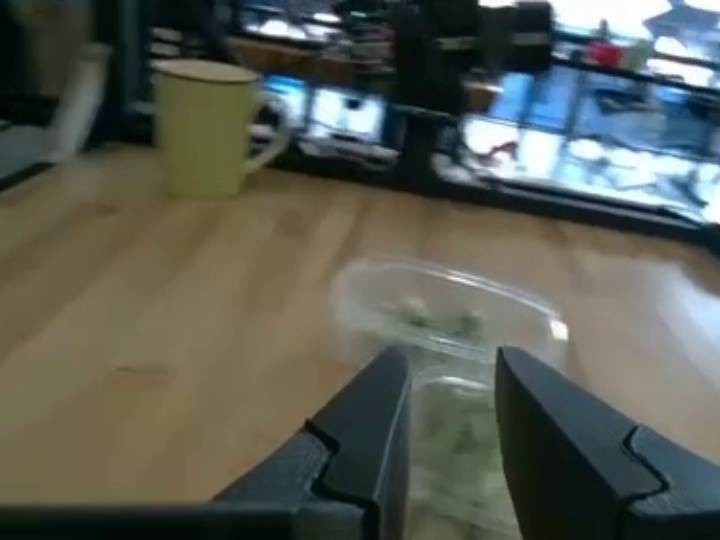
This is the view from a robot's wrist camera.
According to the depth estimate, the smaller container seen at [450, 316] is 0.413 m from the camera.
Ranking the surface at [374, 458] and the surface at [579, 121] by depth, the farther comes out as the surface at [579, 121].
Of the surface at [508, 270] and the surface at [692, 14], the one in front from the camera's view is the surface at [508, 270].
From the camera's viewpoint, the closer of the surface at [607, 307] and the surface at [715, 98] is the surface at [607, 307].
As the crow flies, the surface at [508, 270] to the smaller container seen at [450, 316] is 0.182 m.
